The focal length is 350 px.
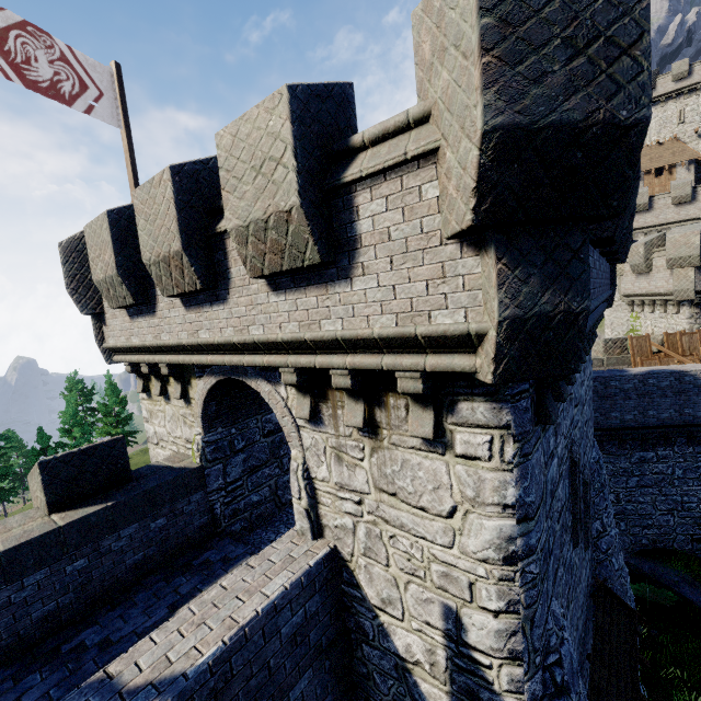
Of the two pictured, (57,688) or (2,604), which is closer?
(57,688)

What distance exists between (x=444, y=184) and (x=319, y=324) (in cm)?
214

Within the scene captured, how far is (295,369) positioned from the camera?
5066mm

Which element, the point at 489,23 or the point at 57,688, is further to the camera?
the point at 57,688

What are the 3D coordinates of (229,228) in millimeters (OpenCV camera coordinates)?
(-1544, -1558, 4473)

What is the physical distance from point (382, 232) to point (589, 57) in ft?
6.57

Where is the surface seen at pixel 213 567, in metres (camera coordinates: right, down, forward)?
(-2.68, 4.25, 6.84)

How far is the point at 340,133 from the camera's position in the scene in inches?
165

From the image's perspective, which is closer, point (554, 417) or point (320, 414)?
point (554, 417)

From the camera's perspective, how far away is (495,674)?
4.22 m

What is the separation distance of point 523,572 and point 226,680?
3.63m

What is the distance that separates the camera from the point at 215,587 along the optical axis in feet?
16.1

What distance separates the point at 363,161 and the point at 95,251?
6.47m

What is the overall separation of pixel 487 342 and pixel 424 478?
2.11 m

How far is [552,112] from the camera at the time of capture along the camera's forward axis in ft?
8.21

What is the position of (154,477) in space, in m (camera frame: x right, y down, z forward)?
(-4.03, 2.61, 7.22)

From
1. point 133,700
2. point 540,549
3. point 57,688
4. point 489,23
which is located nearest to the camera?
point 489,23

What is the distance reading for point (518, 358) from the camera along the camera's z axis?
10.4 ft

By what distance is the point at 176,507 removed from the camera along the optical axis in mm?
7203

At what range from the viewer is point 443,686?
473 centimetres

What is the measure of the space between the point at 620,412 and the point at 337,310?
18.1m

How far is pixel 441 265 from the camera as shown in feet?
11.0

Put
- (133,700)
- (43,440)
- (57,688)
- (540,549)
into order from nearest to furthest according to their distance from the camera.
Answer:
(133,700), (540,549), (57,688), (43,440)
